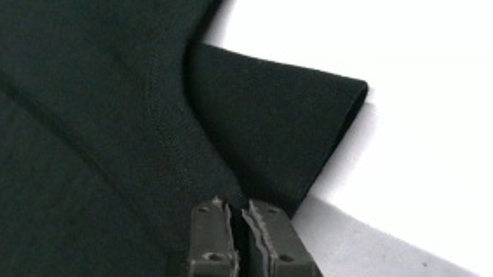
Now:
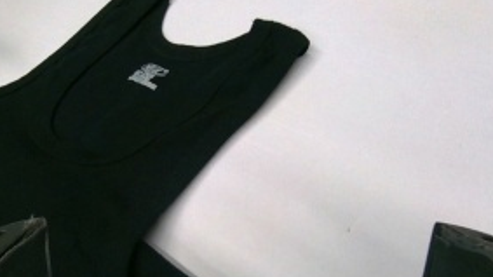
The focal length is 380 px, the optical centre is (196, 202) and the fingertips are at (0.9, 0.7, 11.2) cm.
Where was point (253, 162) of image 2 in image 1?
out of view
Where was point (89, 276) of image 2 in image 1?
[138, 89]
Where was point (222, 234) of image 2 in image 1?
[281, 7]
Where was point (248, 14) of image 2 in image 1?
out of view
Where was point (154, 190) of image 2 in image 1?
out of view
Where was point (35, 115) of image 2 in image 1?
out of view
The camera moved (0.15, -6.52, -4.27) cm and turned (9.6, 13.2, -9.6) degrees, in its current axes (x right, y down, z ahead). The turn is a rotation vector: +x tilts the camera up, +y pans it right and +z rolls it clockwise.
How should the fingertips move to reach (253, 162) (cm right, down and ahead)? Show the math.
Match in image 1: out of view, so can't triangulate
Estimated depth ≈ 23.6 cm
Right of the camera = (x - centre x) · depth / focal length = (253 - 196) · 23.6 / 380 = 3.5 cm
Down from the camera = (y - centre y) · depth / focal length = (162 - 202) · 23.6 / 380 = -2.5 cm
Offset = (right, down, depth) - fingertips = (3.5, -2.5, 23.6) - (0.9, 0.7, 11.2) = (2.6, -3.2, 12.4) cm
Is that point where the fingertips would close? no
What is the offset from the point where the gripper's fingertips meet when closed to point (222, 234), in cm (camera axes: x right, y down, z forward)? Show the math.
Match in image 1: (281, 7)
Lens distortion: small
With the camera's turn undone = (281, 7) rotated by (-9.6, -13.2, 9.6) degrees = (213, 94)
Parallax in y = 94 - 234 = -140 px
Pixels from centre = 94 - 202 = -108 px
Depth = (focal length · move down - pixels from centre · move ahead) / parallax = (380 · (-6.52) - (-108) · (-4.27)) / (-140) = (-2477.6 - 461.16) / (-140) = -2938.76 / (-140) = 21.0 cm
Right of the camera = (x - centre x) · depth / focal length = (222 - 196) · 21.0 / 380 = 1.4 cm
Down from the camera = (y - centre y) · depth / focal length = (234 - 202) · 21.0 / 380 = 1.8 cm
Offset = (right, down, depth) - fingertips = (1.4, 1.8, 21.0) - (0.9, 0.7, 11.2) = (0.5, 1.1, 9.8) cm
Is that point where the fingertips would close? no
